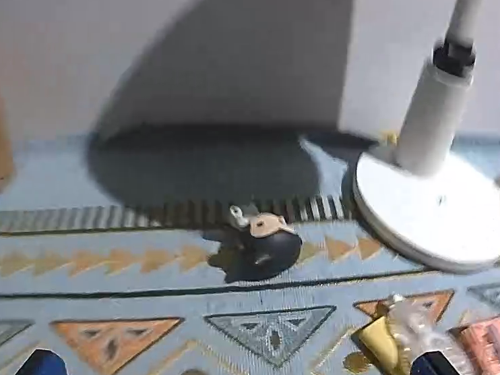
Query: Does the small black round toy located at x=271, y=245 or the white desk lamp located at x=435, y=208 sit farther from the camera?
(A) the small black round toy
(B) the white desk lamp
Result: B
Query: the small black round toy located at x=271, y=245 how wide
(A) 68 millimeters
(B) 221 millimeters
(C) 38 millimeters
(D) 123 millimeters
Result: C
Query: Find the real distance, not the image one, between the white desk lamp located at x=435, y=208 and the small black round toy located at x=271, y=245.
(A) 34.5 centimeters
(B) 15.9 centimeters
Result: B
